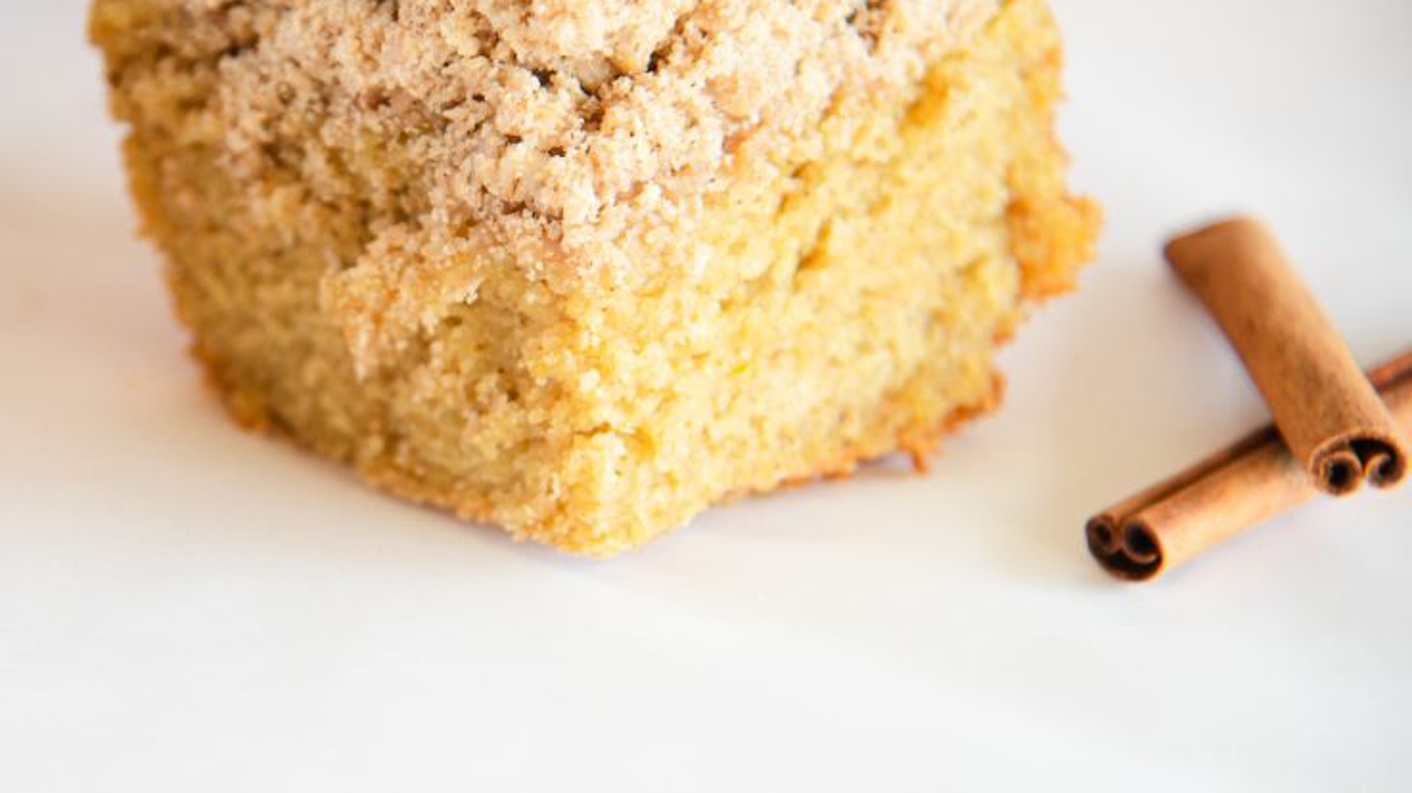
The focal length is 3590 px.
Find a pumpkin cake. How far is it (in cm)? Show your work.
Position in the image: (600, 146)
Endpoints: (129, 131), (1064, 163)
Size in pixels = √((1064 - 129)² + (163 - 131)²) = 936 px
Real size ≈ 8.6 cm
Distance from the camera = focal length × real size / size in pixels = 3590 × 8.6 / 936 = 33.0 cm
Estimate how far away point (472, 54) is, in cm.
31.7
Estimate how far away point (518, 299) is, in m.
0.321
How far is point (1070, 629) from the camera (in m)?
0.335
